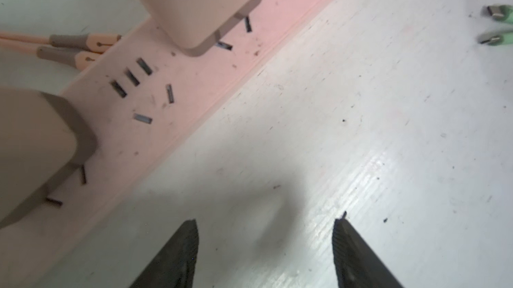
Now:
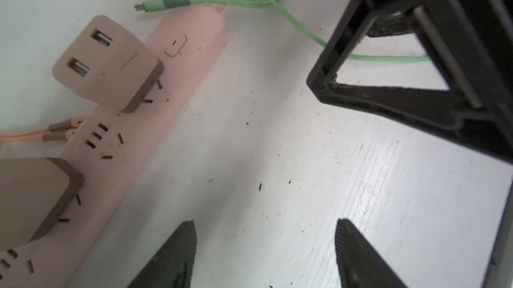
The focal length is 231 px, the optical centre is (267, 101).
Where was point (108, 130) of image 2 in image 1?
[151, 74]
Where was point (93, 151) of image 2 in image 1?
[121, 101]
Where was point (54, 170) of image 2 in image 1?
[56, 121]
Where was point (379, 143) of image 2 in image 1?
[512, 200]
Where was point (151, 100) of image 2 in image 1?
[230, 46]
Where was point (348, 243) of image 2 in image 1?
on the gripper
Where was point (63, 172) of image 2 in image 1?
[69, 128]
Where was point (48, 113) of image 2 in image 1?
[51, 15]
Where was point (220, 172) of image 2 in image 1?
[293, 179]
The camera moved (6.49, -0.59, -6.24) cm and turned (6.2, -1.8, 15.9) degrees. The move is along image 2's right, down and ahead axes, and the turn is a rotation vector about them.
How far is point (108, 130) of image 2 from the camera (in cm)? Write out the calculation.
Same point in image 1: (151, 74)
Lens distortion: small
Without the rotation = (151, 74) rotated by (-6.2, 1.8, -15.9) degrees = (160, 130)
Disparity in x = 160 - 108 = 52 px
Pixels from centre = 160 - 267 = -107 px
Depth = (focal length * move right - pixels from centre * move ahead) / disparity = (231 * 6.49 - (-107) * (-6.24)) / 52 = (1499.19 - 667.68) / 52 = 831.51 / 52 = 16.0 cm
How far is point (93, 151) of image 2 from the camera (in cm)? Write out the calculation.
Same point in image 1: (121, 101)
Lens distortion: small
Without the rotation = (121, 101) rotated by (-6.2, 1.8, -15.9) degrees = (138, 165)
Disparity in x = 138 - 93 = 45 px
Pixels from centre = 138 - 267 = -129 px
Depth = (focal length * move right - pixels from centre * move ahead) / disparity = (231 * 6.49 - (-129) * (-6.24)) / 45 = (1499.19 - 804.96) / 45 = 694.23 / 45 = 15.4 cm
